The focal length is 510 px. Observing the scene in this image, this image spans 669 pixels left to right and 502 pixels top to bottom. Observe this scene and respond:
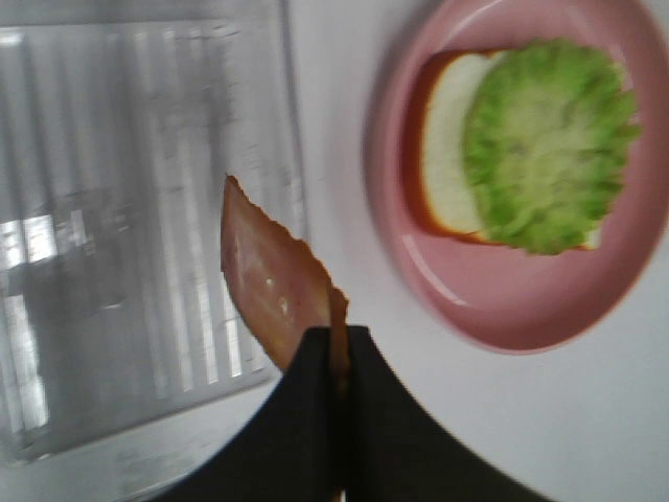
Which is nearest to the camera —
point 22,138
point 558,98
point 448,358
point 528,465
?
point 22,138

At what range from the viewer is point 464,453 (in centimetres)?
7.0

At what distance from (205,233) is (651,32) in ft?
0.90

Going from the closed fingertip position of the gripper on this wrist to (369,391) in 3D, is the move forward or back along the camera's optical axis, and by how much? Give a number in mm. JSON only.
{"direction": "back", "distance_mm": 33}

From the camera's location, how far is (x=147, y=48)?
0.731 ft

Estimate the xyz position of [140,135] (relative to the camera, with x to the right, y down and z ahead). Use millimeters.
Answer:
(-83, -40, 225)

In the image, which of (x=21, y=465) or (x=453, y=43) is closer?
(x=21, y=465)

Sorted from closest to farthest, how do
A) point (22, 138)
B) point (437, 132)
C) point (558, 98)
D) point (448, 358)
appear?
point (22, 138) < point (437, 132) < point (558, 98) < point (448, 358)

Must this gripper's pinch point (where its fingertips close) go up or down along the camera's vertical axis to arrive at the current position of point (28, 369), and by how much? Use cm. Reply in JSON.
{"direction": "down", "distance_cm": 2.7}

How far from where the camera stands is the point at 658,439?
1.276ft

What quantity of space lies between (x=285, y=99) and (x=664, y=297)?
31.3 cm

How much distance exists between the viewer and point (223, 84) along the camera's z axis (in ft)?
0.78

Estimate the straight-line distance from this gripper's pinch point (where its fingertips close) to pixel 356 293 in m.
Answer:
0.15

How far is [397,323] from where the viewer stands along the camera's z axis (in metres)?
0.29

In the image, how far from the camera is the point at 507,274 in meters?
0.31

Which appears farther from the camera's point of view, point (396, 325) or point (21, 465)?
point (396, 325)

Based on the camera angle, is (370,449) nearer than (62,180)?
Yes

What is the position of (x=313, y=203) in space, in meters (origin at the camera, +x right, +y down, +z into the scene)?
(-0.010, -0.012, 0.260)

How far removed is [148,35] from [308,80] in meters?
0.07

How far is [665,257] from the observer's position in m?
0.37

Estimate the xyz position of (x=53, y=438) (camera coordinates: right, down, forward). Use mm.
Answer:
(-118, 89, 220)

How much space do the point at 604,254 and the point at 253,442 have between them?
0.32 m

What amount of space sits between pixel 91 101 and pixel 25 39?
0.03 metres

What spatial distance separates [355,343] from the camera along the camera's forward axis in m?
0.11

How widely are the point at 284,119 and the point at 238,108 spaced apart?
0.90 inches

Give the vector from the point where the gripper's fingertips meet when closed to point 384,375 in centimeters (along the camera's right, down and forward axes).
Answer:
(0.9, -0.5, -2.8)

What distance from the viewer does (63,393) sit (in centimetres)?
22.0
